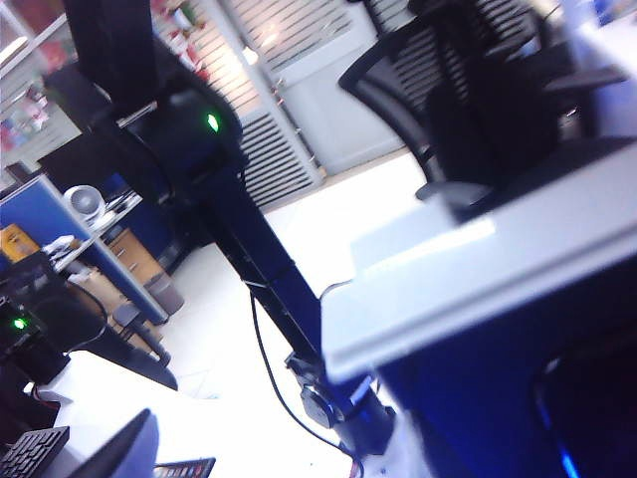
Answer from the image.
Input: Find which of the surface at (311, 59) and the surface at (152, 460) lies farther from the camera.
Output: The surface at (311, 59)
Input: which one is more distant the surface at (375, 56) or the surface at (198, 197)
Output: The surface at (375, 56)
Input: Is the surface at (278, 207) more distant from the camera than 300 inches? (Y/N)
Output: N
